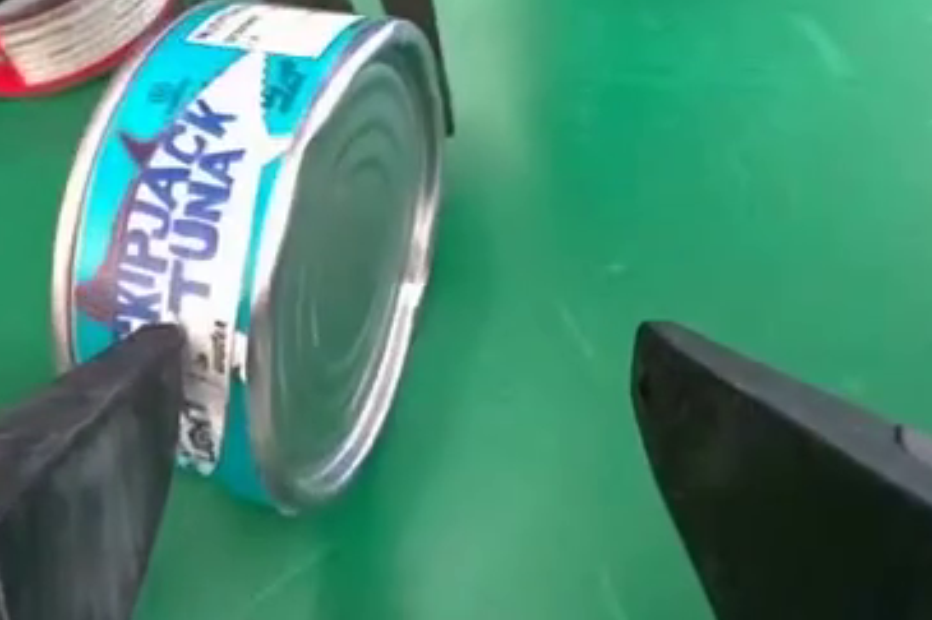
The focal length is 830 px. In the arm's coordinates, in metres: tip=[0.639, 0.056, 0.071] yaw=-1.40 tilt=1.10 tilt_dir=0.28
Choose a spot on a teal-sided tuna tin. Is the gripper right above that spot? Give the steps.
Teal-sided tuna tin: at (264, 243)
Spot straight below the gripper: (469, 539)
Gap right in the picture ≈ -0.019 m
Gap up in the picture ≈ 0.012 m
Picture right, in the arm's axes = (cos(yaw), sin(yaw)) = (cos(-1.40), sin(-1.40)) = (0.170, -0.985)
Picture up, in the arm's axes = (-sin(yaw), cos(yaw)) = (0.985, 0.170)
Move = gap right × picture right + gap up × picture up = -0.019 × (0.170, -0.985) + 0.012 × (0.985, 0.170) = (0.009, 0.021) m
Goal = tip + move = (0.639, 0.056) + (0.009, 0.021) = (0.648, 0.077) m
Length of the move = √(0.009² + 0.021²) = 0.023 m
Lined up (within 0.02 m)? 0.023 ≥ 0.02, so no
